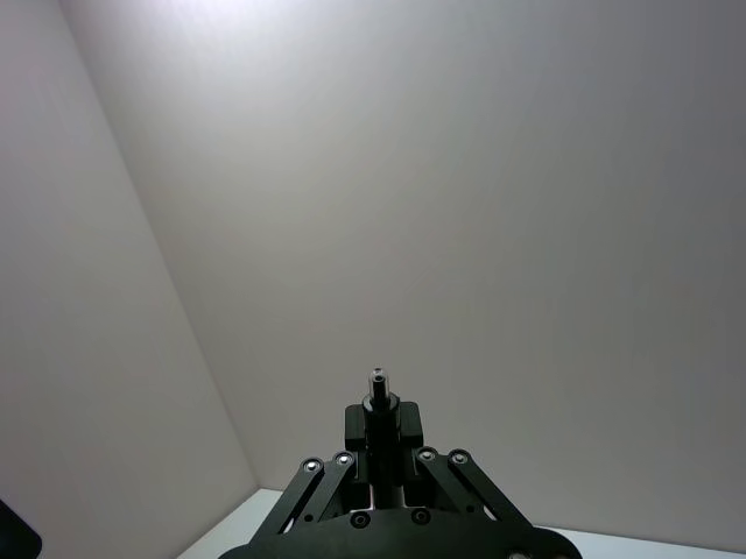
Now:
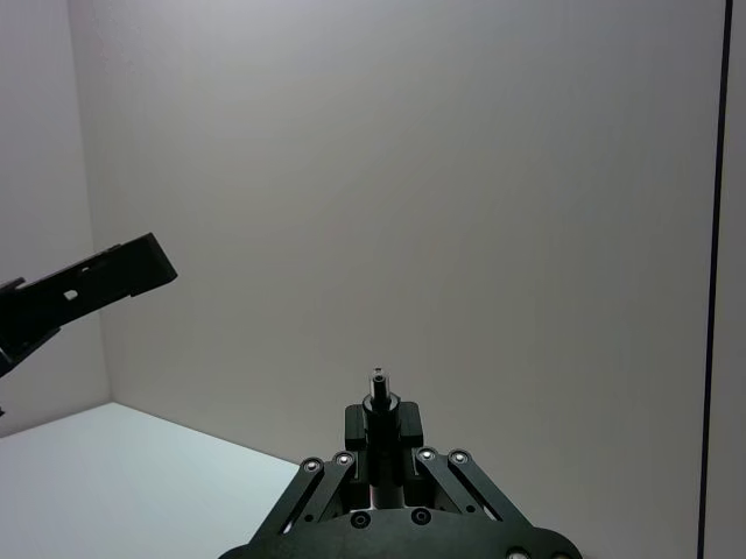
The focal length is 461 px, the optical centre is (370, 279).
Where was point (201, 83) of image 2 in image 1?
[263, 205]
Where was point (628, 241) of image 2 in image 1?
[731, 263]
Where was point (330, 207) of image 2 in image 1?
[420, 288]
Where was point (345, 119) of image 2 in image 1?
[411, 209]
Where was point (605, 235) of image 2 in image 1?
[704, 263]
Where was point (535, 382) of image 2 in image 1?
[673, 406]
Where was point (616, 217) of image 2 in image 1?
[710, 244]
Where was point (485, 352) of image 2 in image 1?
[613, 387]
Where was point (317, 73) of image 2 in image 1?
[372, 175]
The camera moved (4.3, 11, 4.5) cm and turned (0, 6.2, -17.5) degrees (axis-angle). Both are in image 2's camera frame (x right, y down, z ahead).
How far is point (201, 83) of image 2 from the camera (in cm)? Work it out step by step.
In image 1: (263, 205)
Lens distortion: small
Without the rotation = (263, 205) rotated by (0, -6.2, 17.5) degrees = (238, 166)
Parallax in y = 166 - 83 = 83 px
Pixels from centre = 166 - 279 = -113 px
Depth = (focal length * move down - pixels from centre * move ahead) / parallax = (461 * 11 - (-113) * 4.5) / 83 = (5071 - (-508.5)) / 83 = 5579.5 / 83 = 67.2 cm
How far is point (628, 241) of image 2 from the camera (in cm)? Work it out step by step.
In image 1: (731, 263)
Lens distortion: small
Without the rotation = (731, 263) rotated by (0, -6.2, 17.5) degrees = (646, 358)
Parallax in y = 358 - 241 = 117 px
Pixels from centre = 358 - 279 = 79 px
Depth = (focal length * move down - pixels from centre * move ahead) / parallax = (461 * 11 - 79 * 4.5) / 117 = (5071 - 355.5) / 117 = 4715.5 / 117 = 40.3 cm
